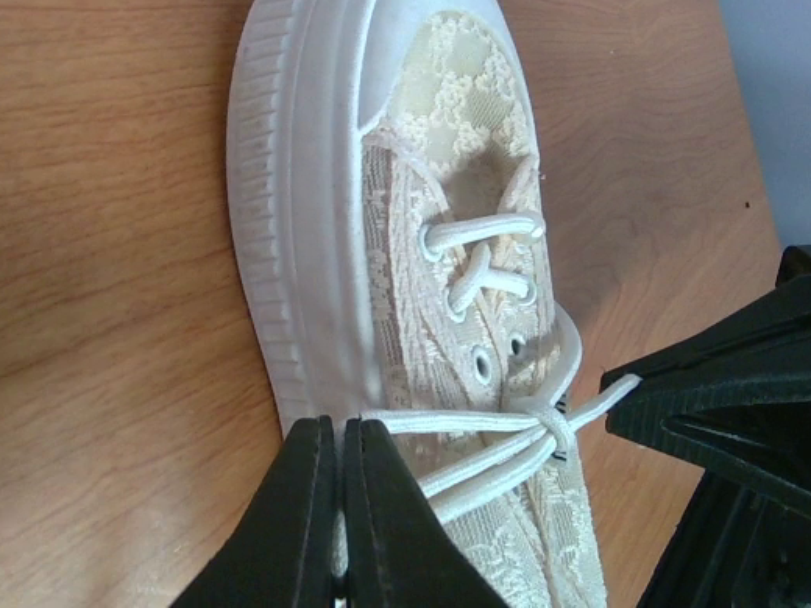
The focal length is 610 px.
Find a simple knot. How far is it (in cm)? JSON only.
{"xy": [554, 421], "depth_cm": 14.3}
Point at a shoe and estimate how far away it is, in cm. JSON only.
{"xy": [389, 225], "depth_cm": 13.4}
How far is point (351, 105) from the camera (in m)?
0.137
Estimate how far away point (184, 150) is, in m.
0.157
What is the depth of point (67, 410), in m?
0.129
